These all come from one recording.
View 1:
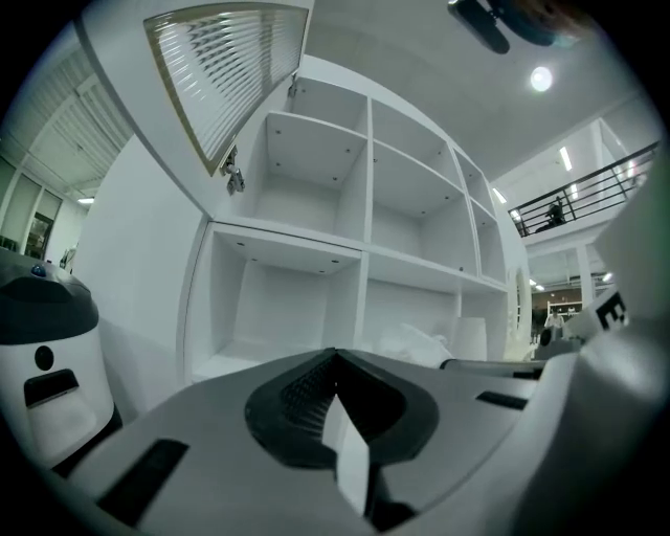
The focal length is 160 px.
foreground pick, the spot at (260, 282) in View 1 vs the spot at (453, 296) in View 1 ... The spot at (260, 282) in View 1.
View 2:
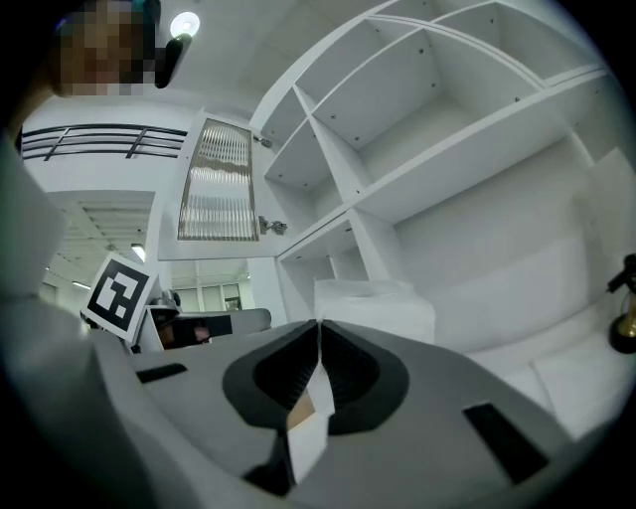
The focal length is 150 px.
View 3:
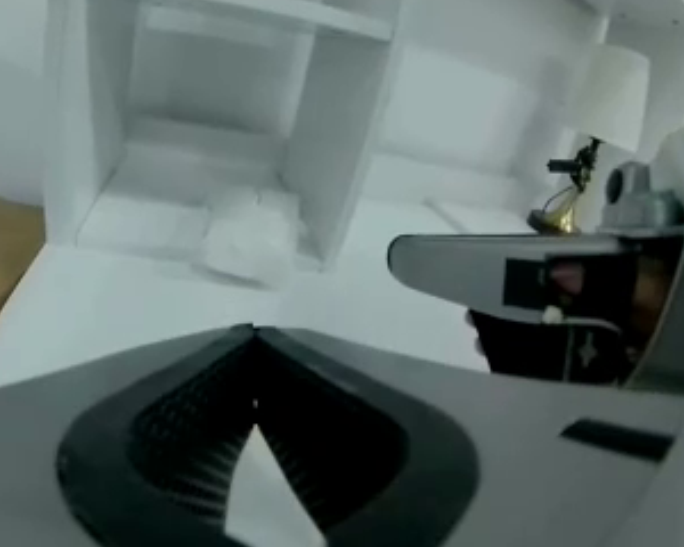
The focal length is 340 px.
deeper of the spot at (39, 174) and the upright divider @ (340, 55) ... The spot at (39, 174).
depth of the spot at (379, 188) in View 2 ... 22.3 cm.
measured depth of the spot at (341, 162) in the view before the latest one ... 31.6 cm.
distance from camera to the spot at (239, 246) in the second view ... 37.9 cm.
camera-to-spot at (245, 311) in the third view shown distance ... 31.3 cm.
